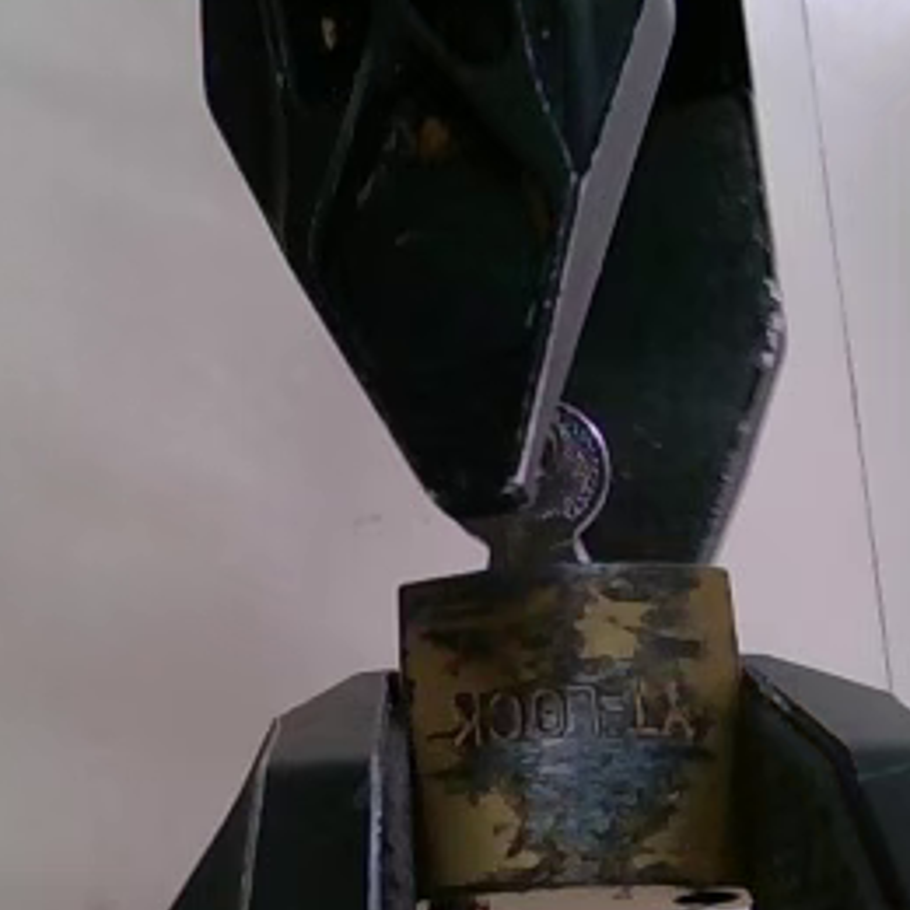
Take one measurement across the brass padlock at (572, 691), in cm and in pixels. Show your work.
True size ≈ 2.1 cm
Endpoints: (566, 568), (582, 883)
Apparent size = √((582 - 566)² + (883 - 568)²) = 315 px
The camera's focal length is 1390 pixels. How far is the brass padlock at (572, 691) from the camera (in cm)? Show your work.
Distance from the camera = focal length × true size / apparent size = 1390 × 2.1 / 315 = 9.3 cm
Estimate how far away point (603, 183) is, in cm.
8.6
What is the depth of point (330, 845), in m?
0.074
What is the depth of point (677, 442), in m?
0.114
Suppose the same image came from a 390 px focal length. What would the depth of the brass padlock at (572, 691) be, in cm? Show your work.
Distance from the camera = focal length × true size / apparent size = 390 × 2.1 / 315 = 2.6 cm
